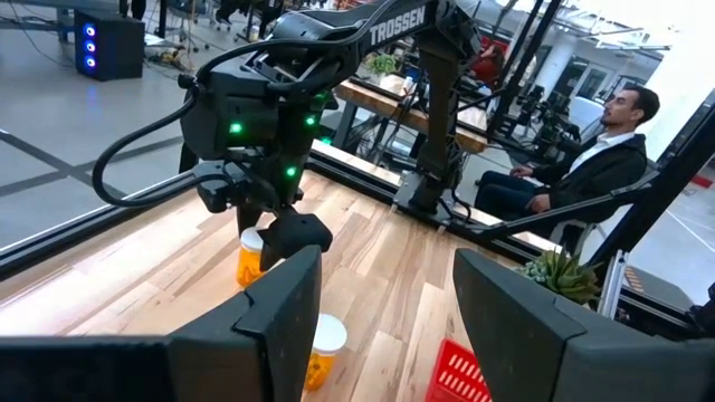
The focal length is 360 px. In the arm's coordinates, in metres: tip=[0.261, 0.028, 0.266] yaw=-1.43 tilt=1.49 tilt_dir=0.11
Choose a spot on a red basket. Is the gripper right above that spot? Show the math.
Red basket: at (465, 384)
Going straight down, the gripper lands: below the image
Error right in the image ~ 0.184 m
Error up in the image ~ 0.176 m
Image right, in the arm's axes = (cos(yaw), sin(yaw)) = (cos(-1.43), sin(-1.43)) = (0.140, -0.990)
Image up, in the arm's axes = (-sin(yaw), cos(yaw)) = (0.990, 0.140)
Move = error right * image right + error up * image up = 0.184 * (0.140, -0.990) + 0.176 * (0.990, 0.140) = (0.200, -0.158) m
Target = tip + move = (0.261, 0.028) + (0.200, -0.158) = (0.461, -0.130) m
Distance to move = sqrt(0.200**2 + (-0.158)**2) = 0.255 m
Lined up (within 0.02 m)? 0.255 >= 0.02, so no
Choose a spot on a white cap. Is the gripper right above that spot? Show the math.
White cap: at (331, 333)
Going straight down, the gripper lands: below the image
Error right in the image ~ 0.026 m
Error up in the image ~ 0.172 m
Image right, in the arm's axes = (cos(yaw), sin(yaw)) = (cos(-1.43), sin(-1.43)) = (0.140, -0.990)
Image up, in the arm's axes = (-sin(yaw), cos(yaw)) = (0.990, 0.140)
Move = error right * image right + error up * image up = 0.026 * (0.140, -0.990) + 0.172 * (0.990, 0.140) = (0.174, -0.002) m
Target = tip + move = (0.261, 0.028) + (0.174, -0.002) = (0.435, 0.026) m
Distance to move = sqrt(0.174**2 + (-0.002)**2) = 0.174 m
Lined up (within 0.02 m)? 0.174 >= 0.02, so no
